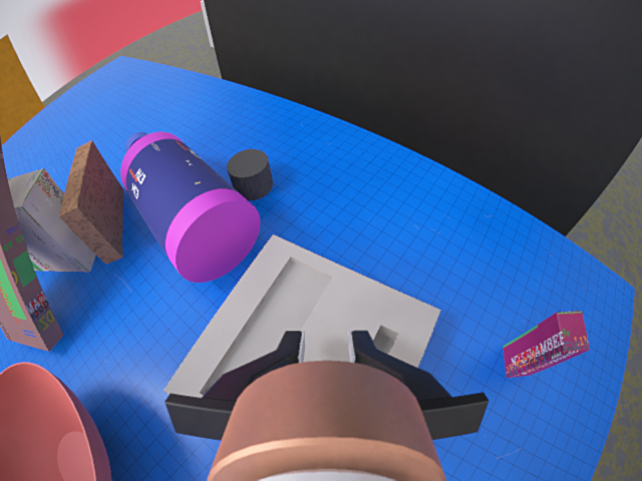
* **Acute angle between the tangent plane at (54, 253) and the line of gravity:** 0 deg
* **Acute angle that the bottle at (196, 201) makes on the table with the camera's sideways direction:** 46 deg
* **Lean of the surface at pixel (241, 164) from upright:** 90 deg
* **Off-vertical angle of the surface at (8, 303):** 33 deg
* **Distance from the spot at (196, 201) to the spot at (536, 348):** 22.3 centimeters
